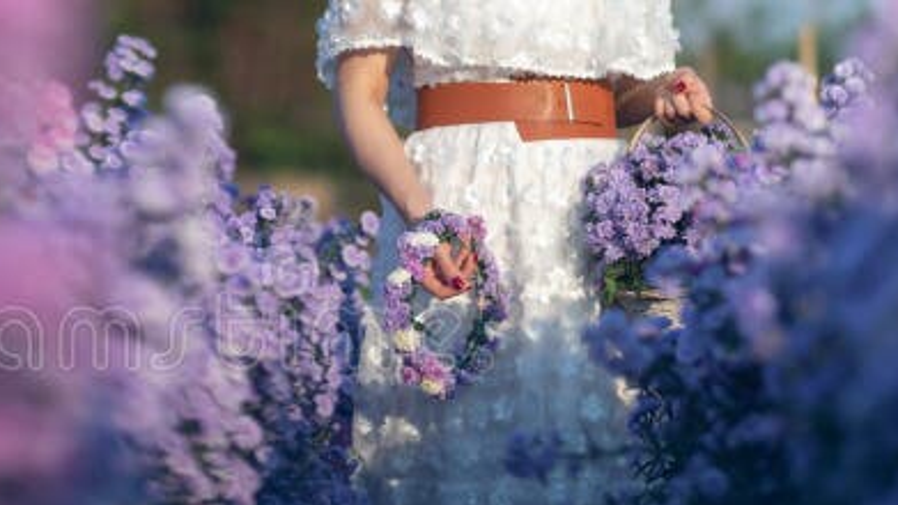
<question>how far is it the basket handle near (717, 118) to the small flower wreath near (412, 315)
(in m)</question>
<answer>0.46 meters</answer>
<question>What is the depth value of the basket handle, in m?</question>
<answer>3.90 meters</answer>
<question>How much length does the small flower wreath have, in m?</question>
<answer>0.23 meters</answer>
